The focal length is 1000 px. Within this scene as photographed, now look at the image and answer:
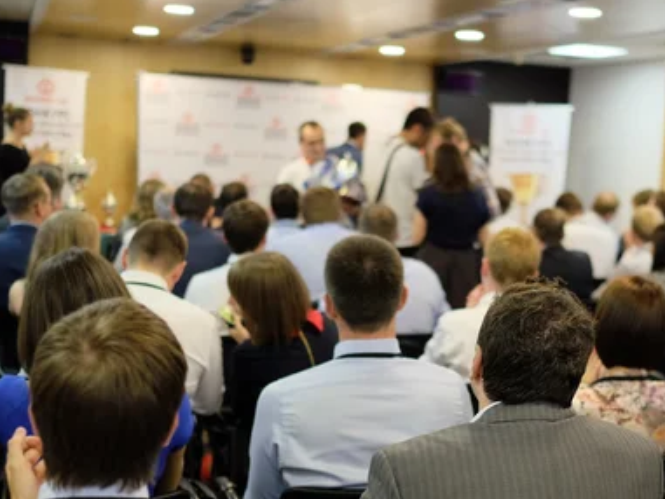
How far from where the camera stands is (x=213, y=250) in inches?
214

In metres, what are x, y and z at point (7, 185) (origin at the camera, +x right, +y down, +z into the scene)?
(-1.54, -0.30, 4.88)

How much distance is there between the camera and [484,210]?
6.36 meters

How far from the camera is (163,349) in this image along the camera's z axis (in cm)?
139

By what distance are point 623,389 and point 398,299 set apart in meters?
0.69

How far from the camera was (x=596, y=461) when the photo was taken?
163 cm

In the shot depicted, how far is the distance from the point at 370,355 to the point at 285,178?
260 inches

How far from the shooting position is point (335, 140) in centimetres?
1238

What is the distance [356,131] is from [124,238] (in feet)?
10.4

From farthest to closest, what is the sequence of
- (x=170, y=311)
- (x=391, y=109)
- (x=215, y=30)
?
1. (x=391, y=109)
2. (x=215, y=30)
3. (x=170, y=311)

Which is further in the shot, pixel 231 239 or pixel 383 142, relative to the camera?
pixel 383 142

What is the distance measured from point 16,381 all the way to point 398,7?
6.44 metres

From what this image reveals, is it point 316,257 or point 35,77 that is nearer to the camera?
point 316,257

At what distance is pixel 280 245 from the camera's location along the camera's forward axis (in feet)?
17.5

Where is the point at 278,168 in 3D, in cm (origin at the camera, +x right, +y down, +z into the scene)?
(-65, -99, 1225)

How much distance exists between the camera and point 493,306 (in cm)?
179

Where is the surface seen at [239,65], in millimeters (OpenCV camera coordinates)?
(-1137, -2274, 12474)

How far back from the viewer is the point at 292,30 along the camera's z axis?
10312mm

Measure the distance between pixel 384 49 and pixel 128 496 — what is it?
1066 centimetres

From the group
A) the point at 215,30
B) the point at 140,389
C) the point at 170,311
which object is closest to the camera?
the point at 140,389

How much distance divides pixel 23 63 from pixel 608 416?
33.1 ft

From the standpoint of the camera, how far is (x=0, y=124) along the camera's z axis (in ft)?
38.5

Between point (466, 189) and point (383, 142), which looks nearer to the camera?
point (466, 189)
